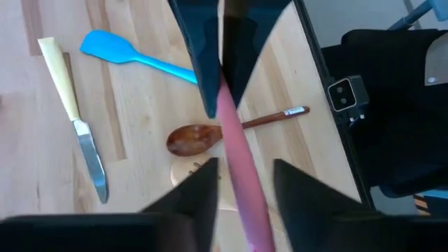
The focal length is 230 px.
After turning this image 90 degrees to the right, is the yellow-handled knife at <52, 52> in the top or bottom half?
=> Top.
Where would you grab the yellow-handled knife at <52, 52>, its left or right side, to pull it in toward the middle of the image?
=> Right.
